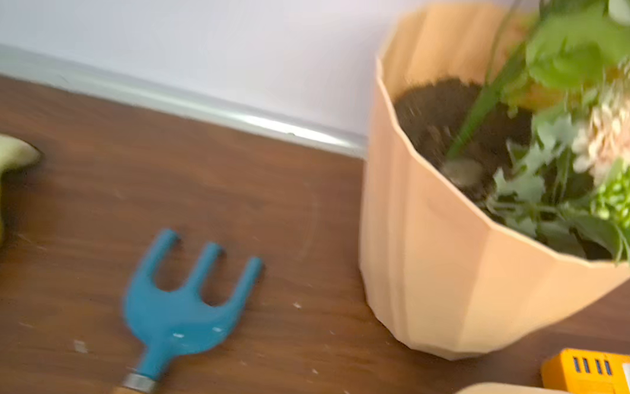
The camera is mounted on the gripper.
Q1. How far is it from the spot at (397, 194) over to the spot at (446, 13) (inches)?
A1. 5.5 in.

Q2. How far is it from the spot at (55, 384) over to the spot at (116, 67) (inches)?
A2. 11.0 in.

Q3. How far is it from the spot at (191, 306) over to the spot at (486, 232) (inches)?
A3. 8.4 in.

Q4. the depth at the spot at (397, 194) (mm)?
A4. 186 mm.

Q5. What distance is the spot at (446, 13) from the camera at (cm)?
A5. 26.0 cm.

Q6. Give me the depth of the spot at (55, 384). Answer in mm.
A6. 278 mm.

